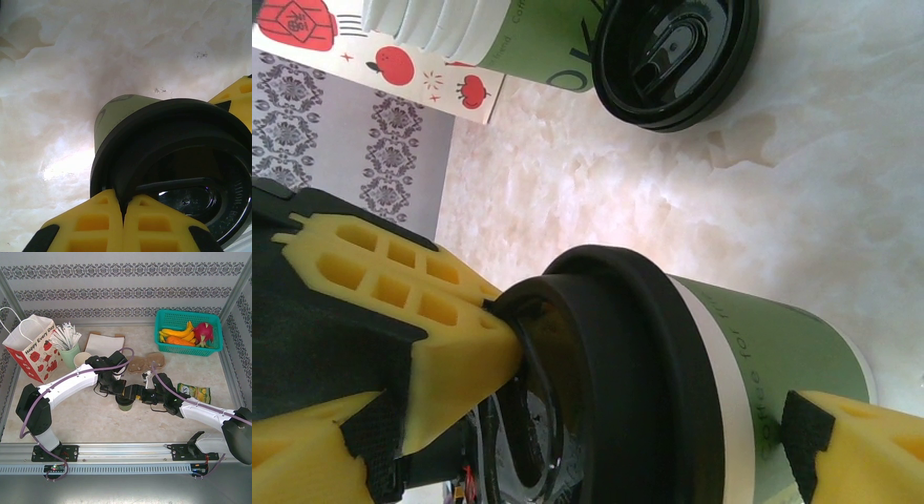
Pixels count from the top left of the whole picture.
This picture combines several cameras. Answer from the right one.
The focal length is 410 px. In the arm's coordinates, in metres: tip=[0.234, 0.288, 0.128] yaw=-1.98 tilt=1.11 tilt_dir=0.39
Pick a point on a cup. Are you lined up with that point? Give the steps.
Cup: pixel (756, 357)
Where the gripper would land if lowered vertically: (591, 412)
Offset right in the picture ≈ 0.020 m
Offset up in the picture ≈ 0.012 m
Picture right, in the arm's axes = (cos(yaw), sin(yaw)) = (cos(-1.98), sin(-1.98)) = (-0.398, -0.917)
Picture up, in the arm's axes = (-sin(yaw), cos(yaw)) = (0.917, -0.398)
Move = offset right × picture right + offset up × picture up = 0.020 × (-0.398, -0.917) + 0.012 × (0.917, -0.398) = (0.003, -0.023) m
New position = tip + move = (0.234, 0.288) + (0.003, -0.023) = (0.237, 0.265) m
Length of the move = √(0.003² + (-0.023)²) = 0.023 m
Lined up (within 0.02 m)? 0.023 ≥ 0.02, so no
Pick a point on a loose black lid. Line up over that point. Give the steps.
Loose black lid: pixel (672, 58)
Where the gripper would land if lowered vertically: (591, 412)
Offset right in the picture ≈ -0.051 m, after correcting for the viewing angle (in raw pixels, the point is right of the landing spot)
Offset up in the picture ≈ 0.166 m
Picture right, in the arm's axes = (cos(yaw), sin(yaw)) = (cos(-1.98), sin(-1.98)) = (-0.398, -0.917)
Picture up, in the arm's axes = (-sin(yaw), cos(yaw)) = (0.917, -0.398)
Move = offset right × picture right + offset up × picture up = -0.051 × (-0.398, -0.917) + 0.166 × (0.917, -0.398) = (0.173, -0.019) m
New position = tip + move = (0.234, 0.288) + (0.173, -0.019) = (0.407, 0.269) m
Length of the move = √(0.173² + (-0.019)²) = 0.174 m
Already lined up (within 0.02 m)? 0.174 ≥ 0.02, so no
